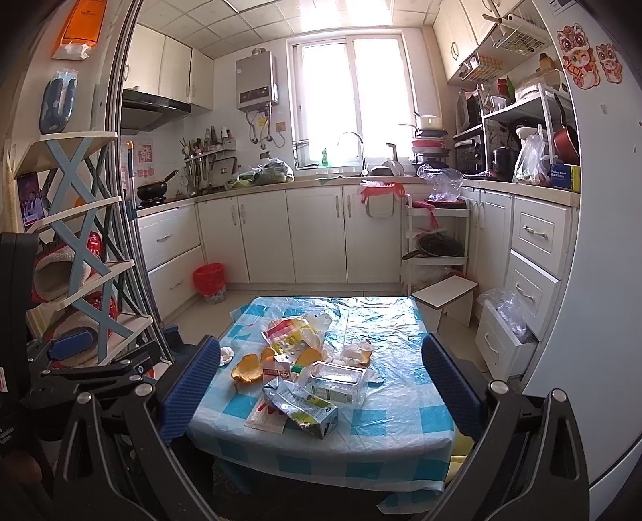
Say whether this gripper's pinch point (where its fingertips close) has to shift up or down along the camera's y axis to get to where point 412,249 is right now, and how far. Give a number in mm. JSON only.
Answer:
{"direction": "up", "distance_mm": 147}

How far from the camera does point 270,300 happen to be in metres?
0.764

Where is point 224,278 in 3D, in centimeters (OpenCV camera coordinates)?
(-71.6, 7.2, 173.3)

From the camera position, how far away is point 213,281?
5.386 ft

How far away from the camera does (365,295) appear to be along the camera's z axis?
1.652 meters

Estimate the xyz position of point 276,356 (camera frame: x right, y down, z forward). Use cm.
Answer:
(-9.4, 18.5, 49.3)

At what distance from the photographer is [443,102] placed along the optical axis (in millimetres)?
1507

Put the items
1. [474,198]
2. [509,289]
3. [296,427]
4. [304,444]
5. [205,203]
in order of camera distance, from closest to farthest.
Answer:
[304,444] < [296,427] < [509,289] < [474,198] < [205,203]

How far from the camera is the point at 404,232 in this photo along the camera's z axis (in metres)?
1.481

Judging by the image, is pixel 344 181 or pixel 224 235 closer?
pixel 344 181

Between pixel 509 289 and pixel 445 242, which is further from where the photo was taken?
pixel 445 242

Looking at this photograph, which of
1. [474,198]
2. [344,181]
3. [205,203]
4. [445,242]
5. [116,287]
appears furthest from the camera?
[205,203]

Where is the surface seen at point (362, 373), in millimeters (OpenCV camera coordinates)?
(69, 172, 374)

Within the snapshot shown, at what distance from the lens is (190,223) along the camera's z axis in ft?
5.393

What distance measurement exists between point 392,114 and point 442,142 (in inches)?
22.52

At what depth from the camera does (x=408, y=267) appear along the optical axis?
138.7 cm

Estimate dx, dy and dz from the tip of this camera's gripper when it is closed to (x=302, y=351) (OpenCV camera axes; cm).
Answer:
(-4.0, 14.2, 38.3)

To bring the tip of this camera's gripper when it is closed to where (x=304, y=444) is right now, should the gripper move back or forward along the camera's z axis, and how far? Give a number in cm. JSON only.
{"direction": "forward", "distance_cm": 17.0}

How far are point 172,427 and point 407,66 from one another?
249.6 centimetres

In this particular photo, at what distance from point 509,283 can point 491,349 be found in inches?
10.85

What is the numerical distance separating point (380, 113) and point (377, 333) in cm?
193.4

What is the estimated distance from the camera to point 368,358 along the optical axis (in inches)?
18.68

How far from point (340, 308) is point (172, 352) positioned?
2.833ft

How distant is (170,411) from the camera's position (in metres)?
0.064

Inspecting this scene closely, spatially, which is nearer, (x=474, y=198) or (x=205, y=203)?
(x=474, y=198)

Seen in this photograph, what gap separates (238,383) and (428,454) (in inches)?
14.37

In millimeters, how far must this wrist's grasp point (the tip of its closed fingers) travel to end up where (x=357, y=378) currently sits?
278
